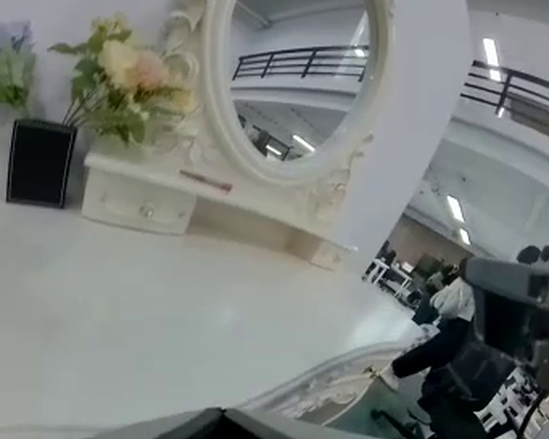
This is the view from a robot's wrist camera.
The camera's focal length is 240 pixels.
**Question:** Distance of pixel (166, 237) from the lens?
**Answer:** 0.386m

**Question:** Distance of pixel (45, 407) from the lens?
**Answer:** 0.075m

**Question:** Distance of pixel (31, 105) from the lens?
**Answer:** 0.266m

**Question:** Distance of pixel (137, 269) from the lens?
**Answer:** 0.261m

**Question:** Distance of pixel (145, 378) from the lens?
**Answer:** 0.137m

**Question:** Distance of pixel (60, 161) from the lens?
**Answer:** 0.274m

